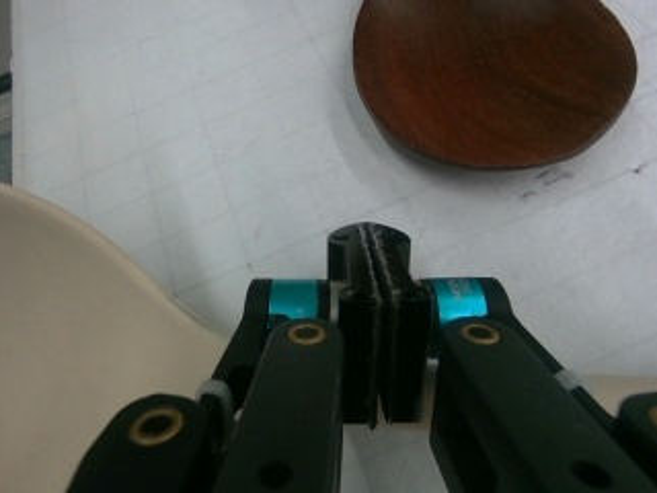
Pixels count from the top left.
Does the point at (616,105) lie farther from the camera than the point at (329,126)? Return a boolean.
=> false
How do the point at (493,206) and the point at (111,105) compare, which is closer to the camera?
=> point at (493,206)
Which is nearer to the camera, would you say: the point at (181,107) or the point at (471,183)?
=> point at (471,183)
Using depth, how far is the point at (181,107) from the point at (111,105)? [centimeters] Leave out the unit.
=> 3.1
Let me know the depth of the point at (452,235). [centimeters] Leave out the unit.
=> 12.2
